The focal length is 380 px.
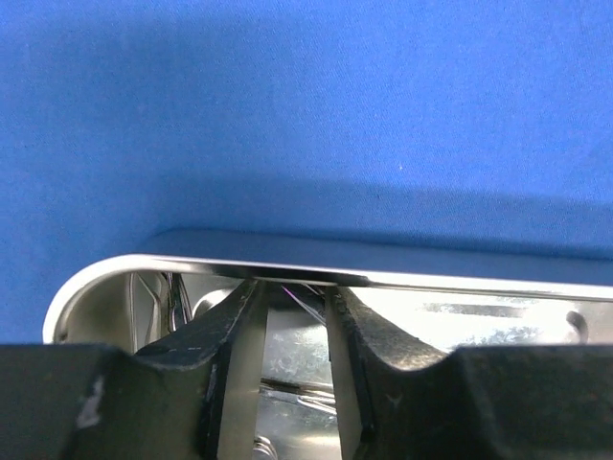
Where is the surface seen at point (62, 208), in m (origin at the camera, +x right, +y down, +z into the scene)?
(-0.086, -0.009, 0.135)

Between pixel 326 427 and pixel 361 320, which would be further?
pixel 326 427

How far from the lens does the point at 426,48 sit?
0.406 ft

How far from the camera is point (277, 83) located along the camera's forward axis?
0.125m

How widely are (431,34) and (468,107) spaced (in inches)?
1.11

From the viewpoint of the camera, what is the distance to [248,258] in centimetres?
11.2

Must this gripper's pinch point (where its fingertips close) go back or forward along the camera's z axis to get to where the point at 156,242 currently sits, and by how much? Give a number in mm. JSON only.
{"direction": "back", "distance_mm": 24}

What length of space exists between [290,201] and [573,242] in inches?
4.54

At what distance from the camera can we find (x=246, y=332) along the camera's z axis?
0.308 ft

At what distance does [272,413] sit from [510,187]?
0.463 ft

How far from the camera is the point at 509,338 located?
0.163 m

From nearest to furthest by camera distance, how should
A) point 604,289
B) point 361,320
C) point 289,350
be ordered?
point 361,320, point 604,289, point 289,350

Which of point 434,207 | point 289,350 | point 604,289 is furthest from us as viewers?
point 289,350

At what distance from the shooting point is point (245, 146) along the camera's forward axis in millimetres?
131

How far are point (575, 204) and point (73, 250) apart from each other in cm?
19.4

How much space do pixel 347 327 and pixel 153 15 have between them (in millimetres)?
111

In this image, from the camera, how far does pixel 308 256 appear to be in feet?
0.392

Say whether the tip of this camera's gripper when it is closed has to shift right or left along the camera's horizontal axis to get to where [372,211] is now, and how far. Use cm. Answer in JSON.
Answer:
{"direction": "right", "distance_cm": 2.9}

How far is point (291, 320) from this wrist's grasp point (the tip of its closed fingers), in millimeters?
20

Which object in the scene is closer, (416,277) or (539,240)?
(416,277)

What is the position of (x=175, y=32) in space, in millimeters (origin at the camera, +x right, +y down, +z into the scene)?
(-39, -64, 118)

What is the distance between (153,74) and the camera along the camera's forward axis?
122 mm

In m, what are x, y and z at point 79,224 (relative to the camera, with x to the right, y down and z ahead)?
(-0.081, -0.003, 0.137)

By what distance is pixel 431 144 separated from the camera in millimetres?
134

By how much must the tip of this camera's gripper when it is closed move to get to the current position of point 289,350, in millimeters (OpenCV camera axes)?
(-2, 32, 14)

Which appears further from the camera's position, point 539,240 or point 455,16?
point 539,240

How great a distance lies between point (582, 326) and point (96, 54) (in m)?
0.216
